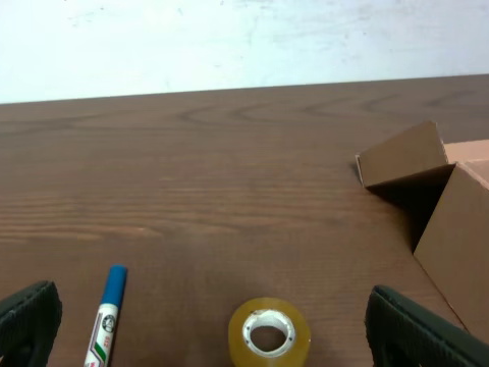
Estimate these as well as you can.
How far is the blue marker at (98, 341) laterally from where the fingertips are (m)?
0.078 meters left
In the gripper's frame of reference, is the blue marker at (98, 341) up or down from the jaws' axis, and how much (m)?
0.129 meters down
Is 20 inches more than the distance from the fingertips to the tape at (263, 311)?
Yes
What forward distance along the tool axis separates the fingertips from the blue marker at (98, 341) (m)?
~0.089 meters
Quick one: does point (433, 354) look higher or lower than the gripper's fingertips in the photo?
Lower
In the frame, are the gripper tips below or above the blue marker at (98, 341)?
Above
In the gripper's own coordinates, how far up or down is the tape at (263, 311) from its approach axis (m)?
0.115 meters down
